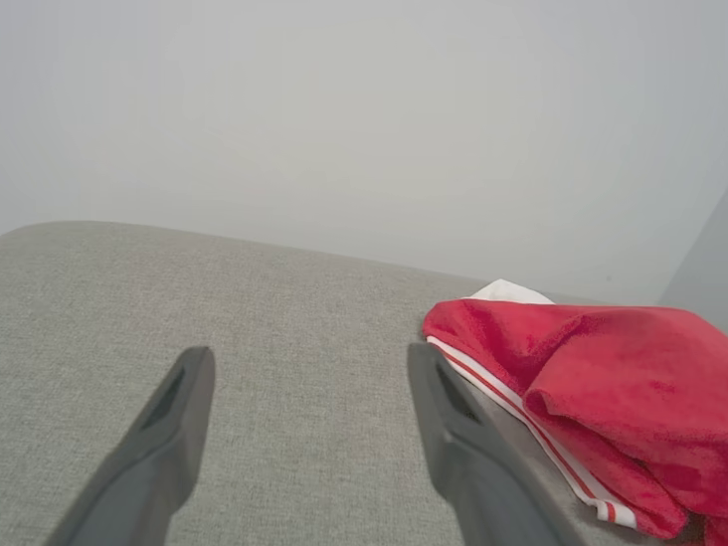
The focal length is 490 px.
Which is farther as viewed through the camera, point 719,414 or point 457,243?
point 457,243

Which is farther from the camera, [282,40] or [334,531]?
[282,40]

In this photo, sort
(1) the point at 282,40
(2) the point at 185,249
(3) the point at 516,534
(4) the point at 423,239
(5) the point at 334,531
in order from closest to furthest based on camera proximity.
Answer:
(3) the point at 516,534
(5) the point at 334,531
(2) the point at 185,249
(1) the point at 282,40
(4) the point at 423,239

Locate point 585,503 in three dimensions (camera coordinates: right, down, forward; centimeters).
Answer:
(11.7, 12.3, 26.8)

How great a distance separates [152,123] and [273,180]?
6.59 inches

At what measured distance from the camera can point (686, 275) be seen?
0.85 m

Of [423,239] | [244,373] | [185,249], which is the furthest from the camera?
[423,239]

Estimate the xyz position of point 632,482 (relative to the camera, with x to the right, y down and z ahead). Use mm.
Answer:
(135, 107, 257)

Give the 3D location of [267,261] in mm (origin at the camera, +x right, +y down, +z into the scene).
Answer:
(-87, -11, 428)

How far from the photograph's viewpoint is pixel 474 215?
0.71 m

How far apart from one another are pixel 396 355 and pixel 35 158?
1.853 ft

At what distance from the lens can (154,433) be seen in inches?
3.07

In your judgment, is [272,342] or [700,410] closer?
[700,410]

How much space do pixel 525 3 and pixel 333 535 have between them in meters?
0.60

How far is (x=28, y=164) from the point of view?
0.60 metres

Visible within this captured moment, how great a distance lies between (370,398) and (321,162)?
417 millimetres

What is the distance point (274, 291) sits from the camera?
38.7cm

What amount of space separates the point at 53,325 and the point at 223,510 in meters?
0.18

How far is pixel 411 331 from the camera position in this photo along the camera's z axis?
1.204 feet

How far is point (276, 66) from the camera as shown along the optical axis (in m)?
0.58

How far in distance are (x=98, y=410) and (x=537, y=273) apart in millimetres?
665

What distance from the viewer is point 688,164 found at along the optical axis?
0.71 metres

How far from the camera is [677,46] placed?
0.63 meters
